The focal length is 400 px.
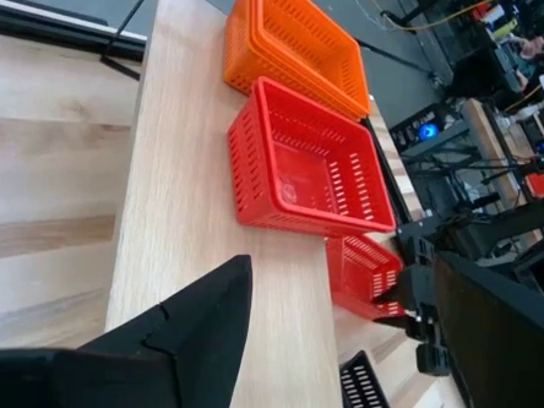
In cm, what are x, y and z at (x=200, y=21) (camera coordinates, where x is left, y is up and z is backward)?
(6.9, 17.8, -39.2)

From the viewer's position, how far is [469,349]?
0.270 feet

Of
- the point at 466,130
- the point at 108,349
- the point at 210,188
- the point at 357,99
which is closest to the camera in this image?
the point at 108,349

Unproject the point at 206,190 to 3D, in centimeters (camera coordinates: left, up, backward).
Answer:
(5.1, 1.1, -31.7)

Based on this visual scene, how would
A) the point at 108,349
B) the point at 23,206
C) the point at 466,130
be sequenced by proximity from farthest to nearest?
the point at 466,130 > the point at 23,206 > the point at 108,349

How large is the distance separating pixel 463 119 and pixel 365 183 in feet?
6.33

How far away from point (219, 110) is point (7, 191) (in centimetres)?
19.6

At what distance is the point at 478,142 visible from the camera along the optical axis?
6.320 ft

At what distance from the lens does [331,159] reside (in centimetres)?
41.9

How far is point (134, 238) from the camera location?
26.1 cm

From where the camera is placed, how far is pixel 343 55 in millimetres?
468

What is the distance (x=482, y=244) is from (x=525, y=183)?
1.47 metres

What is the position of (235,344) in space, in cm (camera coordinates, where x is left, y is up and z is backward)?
(0.8, -3.2, -9.0)

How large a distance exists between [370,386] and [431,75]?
452.1 centimetres

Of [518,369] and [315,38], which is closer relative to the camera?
[518,369]

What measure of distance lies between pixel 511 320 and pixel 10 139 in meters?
0.43

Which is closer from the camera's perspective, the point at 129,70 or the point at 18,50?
the point at 18,50

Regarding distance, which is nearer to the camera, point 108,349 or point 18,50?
point 108,349

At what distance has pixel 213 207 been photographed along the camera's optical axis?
315 millimetres

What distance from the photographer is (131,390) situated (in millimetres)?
50

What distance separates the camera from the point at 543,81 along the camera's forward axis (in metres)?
1.92

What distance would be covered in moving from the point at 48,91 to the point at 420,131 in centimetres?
241.3

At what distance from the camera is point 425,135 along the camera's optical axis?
2432mm
